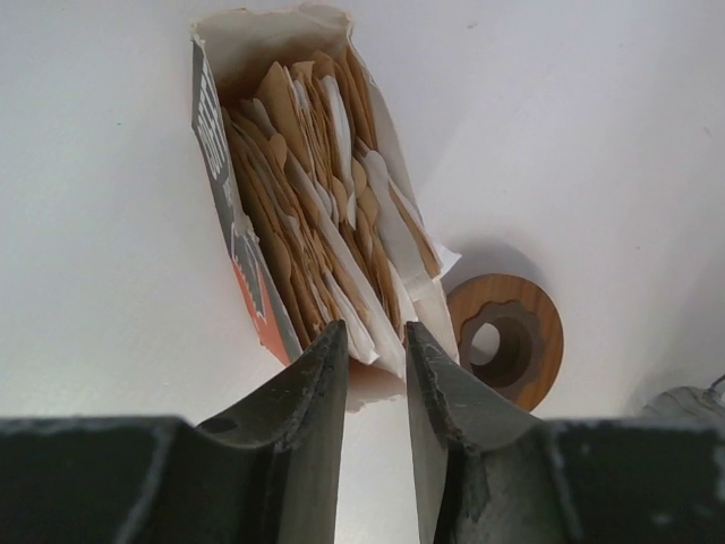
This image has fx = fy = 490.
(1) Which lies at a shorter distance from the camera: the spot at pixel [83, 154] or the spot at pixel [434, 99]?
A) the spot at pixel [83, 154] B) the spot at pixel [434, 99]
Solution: A
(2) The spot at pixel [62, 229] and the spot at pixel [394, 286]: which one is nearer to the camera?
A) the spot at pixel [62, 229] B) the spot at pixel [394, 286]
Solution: B
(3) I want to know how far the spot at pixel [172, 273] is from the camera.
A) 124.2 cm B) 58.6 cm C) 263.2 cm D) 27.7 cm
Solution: D
